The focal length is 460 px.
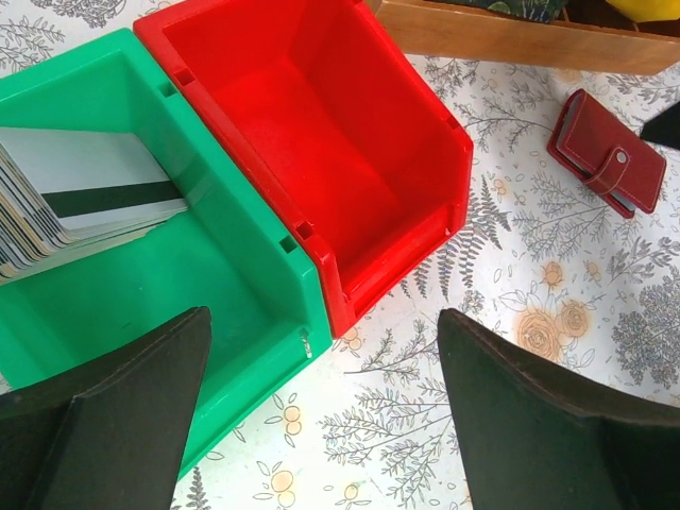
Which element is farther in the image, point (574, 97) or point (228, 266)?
point (574, 97)

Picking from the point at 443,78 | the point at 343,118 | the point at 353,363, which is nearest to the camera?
the point at 353,363

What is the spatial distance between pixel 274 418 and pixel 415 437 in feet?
0.307

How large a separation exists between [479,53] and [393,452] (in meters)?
0.321

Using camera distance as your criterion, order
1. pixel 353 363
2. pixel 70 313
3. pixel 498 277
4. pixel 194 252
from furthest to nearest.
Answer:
pixel 498 277, pixel 353 363, pixel 194 252, pixel 70 313

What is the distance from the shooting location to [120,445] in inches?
3.33

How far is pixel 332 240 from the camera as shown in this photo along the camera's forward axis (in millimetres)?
299

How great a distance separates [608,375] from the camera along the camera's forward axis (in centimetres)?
36.2

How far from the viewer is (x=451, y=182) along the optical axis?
276 millimetres

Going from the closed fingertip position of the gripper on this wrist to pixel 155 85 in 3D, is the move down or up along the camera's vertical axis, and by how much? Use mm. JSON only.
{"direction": "up", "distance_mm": 96}

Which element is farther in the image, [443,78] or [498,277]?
[443,78]

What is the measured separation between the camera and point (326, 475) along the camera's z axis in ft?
0.871

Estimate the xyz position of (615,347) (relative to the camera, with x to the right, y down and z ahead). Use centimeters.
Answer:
(22.4, 7.6, 37.1)

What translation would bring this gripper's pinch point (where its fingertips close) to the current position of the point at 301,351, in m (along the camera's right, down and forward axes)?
(-0.015, 0.030, 0.090)

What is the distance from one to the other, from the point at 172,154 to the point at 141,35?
0.056 m

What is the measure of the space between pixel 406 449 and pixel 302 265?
0.508 feet

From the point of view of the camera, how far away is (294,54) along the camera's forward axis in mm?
310

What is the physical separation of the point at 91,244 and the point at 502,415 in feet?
0.632

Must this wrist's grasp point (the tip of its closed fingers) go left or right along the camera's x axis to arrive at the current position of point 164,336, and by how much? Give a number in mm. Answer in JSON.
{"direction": "left", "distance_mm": 39}

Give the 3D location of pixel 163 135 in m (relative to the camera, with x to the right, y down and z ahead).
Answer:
(-0.088, -0.060, 0.226)

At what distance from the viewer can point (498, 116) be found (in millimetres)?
387

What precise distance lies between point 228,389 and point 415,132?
178 mm

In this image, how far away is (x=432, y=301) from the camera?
320 mm

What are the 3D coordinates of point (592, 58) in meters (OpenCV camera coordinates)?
(0.234, -0.182, 0.426)

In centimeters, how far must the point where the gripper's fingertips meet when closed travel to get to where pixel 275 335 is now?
9.8

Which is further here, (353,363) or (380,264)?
(353,363)

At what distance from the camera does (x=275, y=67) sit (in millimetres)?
315
